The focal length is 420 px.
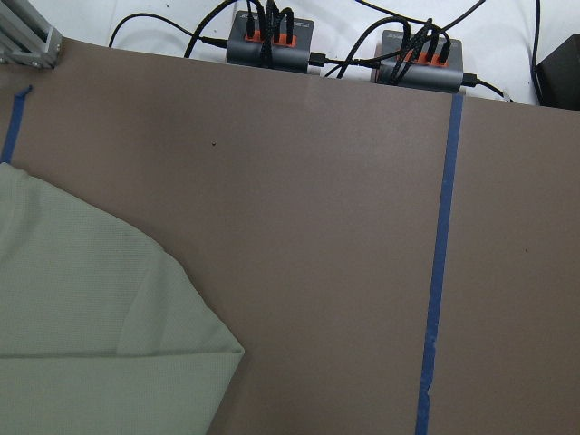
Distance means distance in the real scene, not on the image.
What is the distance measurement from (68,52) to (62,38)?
0.013 metres

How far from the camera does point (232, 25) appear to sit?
0.483 m

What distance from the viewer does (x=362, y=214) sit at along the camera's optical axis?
1.232 feet

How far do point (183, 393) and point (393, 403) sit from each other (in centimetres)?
17.7

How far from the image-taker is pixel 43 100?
0.389 metres

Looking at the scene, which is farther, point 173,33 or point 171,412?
point 173,33

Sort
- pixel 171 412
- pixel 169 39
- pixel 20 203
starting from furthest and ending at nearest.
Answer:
1. pixel 169 39
2. pixel 20 203
3. pixel 171 412

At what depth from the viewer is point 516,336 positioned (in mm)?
360

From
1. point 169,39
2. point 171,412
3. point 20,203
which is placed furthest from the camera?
point 169,39

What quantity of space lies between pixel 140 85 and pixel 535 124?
1.210 feet

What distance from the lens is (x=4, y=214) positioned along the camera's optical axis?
374mm

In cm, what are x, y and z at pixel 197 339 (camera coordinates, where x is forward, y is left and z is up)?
(36.0, 8.1, -10.6)

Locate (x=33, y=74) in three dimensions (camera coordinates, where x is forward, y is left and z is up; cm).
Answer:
(39.2, 24.1, 13.3)

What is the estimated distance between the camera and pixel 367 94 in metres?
0.391

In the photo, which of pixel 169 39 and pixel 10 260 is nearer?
pixel 10 260

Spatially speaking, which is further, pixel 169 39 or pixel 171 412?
pixel 169 39

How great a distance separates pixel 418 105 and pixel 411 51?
0.083 metres

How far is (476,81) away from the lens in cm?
47.6

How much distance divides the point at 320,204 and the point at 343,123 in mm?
79

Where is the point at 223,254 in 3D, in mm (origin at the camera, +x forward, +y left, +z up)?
(371, 60, -34)

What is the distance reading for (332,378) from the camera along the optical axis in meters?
0.356

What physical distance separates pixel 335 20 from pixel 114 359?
0.441m

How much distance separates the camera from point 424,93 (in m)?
0.391
